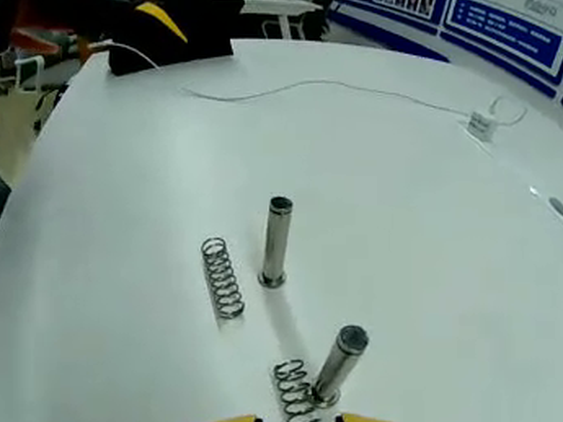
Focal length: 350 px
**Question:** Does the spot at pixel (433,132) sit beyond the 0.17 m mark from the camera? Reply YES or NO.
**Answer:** YES

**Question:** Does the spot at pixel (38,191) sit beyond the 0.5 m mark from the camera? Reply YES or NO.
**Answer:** NO

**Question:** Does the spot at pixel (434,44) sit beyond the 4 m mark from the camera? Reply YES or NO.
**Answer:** NO

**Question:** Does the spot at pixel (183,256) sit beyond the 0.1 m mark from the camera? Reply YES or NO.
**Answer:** YES

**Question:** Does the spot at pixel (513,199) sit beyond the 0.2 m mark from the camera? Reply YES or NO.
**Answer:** YES

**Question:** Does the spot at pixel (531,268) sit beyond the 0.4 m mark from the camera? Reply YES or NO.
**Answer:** NO

